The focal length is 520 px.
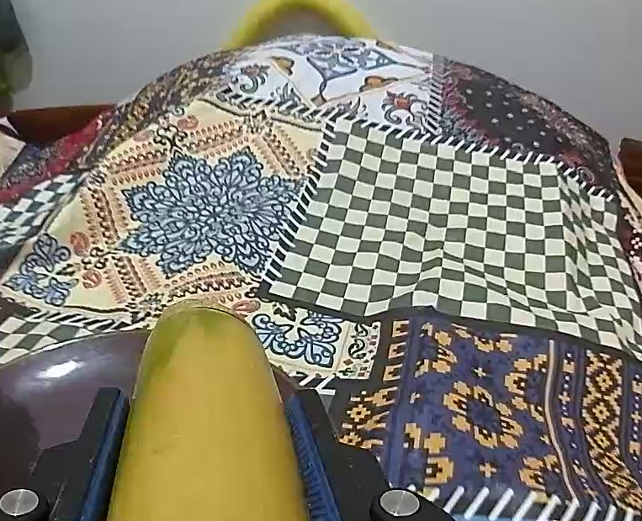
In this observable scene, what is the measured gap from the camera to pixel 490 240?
35.8cm

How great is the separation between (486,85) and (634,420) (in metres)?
0.360

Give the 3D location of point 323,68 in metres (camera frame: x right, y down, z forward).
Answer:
(0.008, -0.180, 0.471)

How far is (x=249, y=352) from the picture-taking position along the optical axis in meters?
0.118

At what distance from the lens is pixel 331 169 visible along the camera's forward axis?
1.322 ft

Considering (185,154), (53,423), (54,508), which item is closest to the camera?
(54,508)

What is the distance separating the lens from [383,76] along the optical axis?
47.5 centimetres

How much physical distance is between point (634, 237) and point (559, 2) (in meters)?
0.970

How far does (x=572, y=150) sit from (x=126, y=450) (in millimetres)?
463

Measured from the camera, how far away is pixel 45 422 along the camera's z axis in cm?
20.5

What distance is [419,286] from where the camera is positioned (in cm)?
30.8

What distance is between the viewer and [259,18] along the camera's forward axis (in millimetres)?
1228

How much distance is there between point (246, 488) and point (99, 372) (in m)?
0.175

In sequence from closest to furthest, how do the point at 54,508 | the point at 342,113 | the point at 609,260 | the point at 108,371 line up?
1. the point at 54,508
2. the point at 108,371
3. the point at 609,260
4. the point at 342,113

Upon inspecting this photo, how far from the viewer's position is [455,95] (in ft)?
1.528

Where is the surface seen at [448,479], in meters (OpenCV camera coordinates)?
(0.055, 0.086, 0.193)

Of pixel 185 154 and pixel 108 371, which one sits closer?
pixel 108 371

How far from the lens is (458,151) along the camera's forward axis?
42.0 centimetres

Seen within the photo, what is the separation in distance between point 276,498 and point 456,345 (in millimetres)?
201

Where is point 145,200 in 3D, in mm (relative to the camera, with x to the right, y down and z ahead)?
(-130, -46, 373)

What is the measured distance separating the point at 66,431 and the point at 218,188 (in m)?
0.228

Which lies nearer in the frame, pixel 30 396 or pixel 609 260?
pixel 30 396

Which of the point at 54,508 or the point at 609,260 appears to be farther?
the point at 609,260
